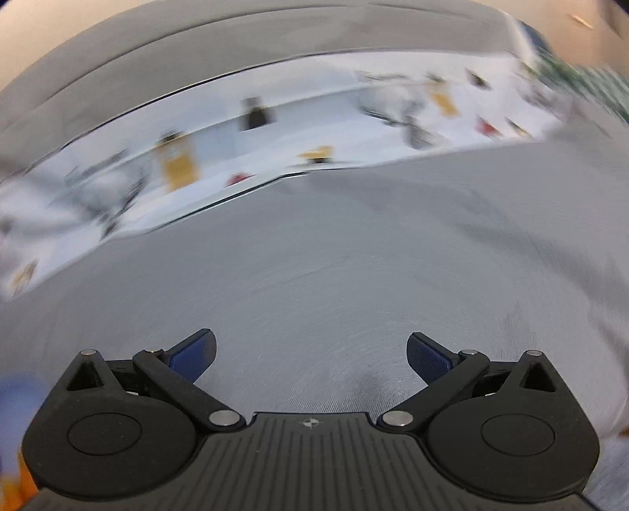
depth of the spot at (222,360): 9 in.
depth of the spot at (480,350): 8 in.
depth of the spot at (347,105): 21 in.
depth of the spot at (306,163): 18 in.
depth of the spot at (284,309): 11 in.
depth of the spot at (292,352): 9 in.
